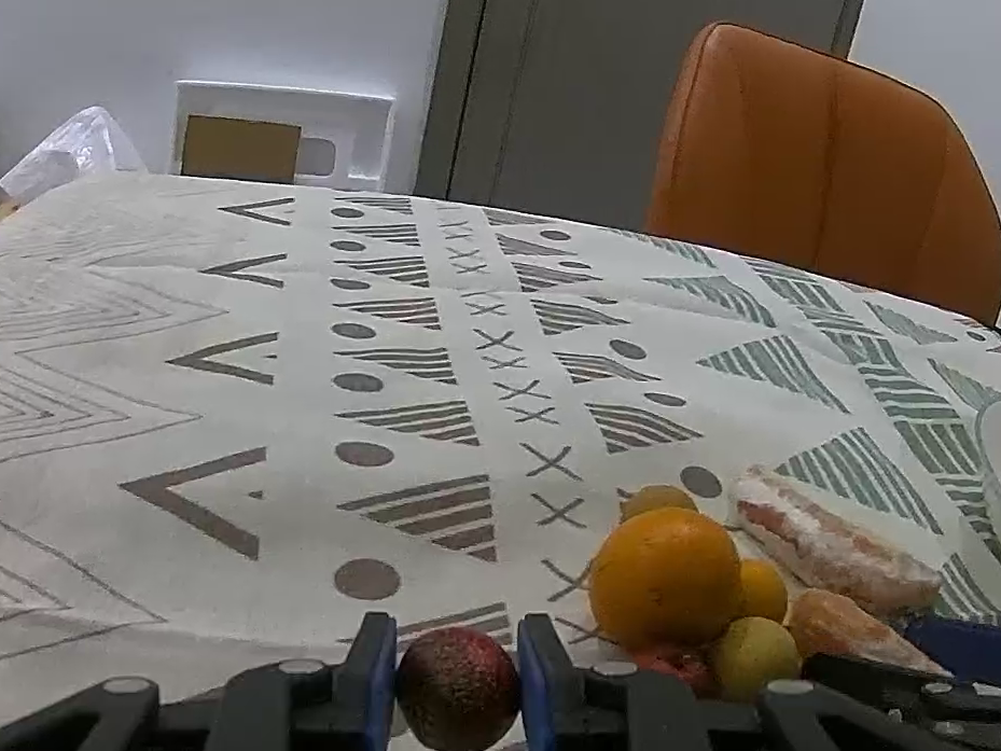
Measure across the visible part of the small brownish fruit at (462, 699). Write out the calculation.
Real size ≈ 2.2 cm
Edges: (429, 631), (487, 748)
Size in the image = √((487 - 429)² + (748 - 631)²) = 131 px
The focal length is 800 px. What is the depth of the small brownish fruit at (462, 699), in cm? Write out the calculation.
Distance from the camera = focal length · real size / size in the image = 800 · 2.2 / 131 = 13.4 cm
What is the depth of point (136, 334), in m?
0.30
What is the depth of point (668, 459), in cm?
29.3
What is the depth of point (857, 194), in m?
0.77
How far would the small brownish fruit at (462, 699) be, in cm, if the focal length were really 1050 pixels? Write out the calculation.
Distance from the camera = focal length · real size / size in the image = 1050 · 2.2 / 131 = 17.6 cm
